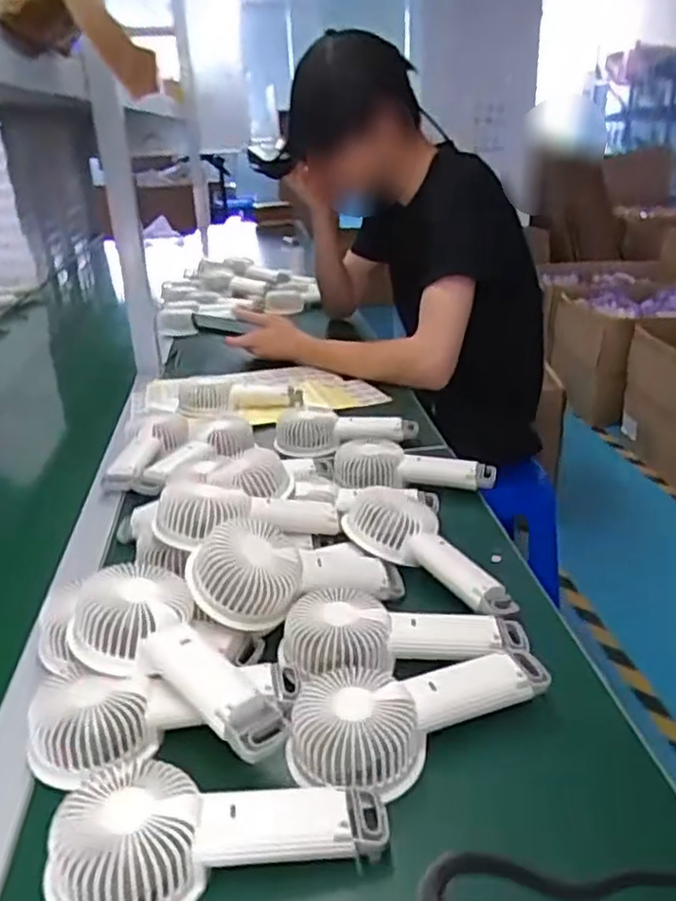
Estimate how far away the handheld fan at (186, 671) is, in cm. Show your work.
Edges: (75, 597), (287, 723)
True size ≈ 17.1 cm
Size in the image = √((287 − 75)² + (723 − 597)²) = 247 px
Focal length ≈ 690 px
Depth = focal length × true size ÷ size in the image = 690 × 17.1 ÷ 247 = 47.8 cm
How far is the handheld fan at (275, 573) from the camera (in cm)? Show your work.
Edges: (198, 545), (400, 598)
True size ≈ 17.6 cm
Size in the image = √((400 − 198)² + (598 − 545)²) = 209 px
Depth = focal length × true size ÷ size in the image = 690 × 17.6 ÷ 209 = 58.1 cm
